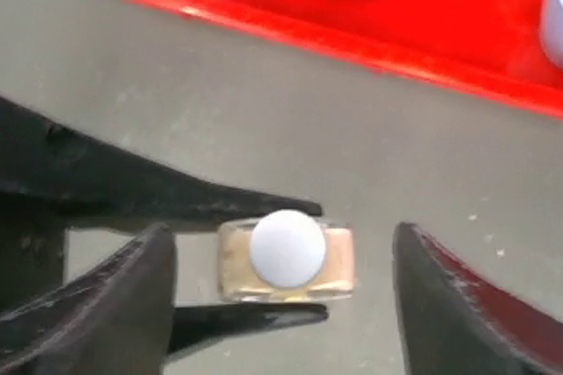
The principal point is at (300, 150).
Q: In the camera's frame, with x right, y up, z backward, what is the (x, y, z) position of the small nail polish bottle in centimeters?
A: [-0.4, -2.5, -15.0]
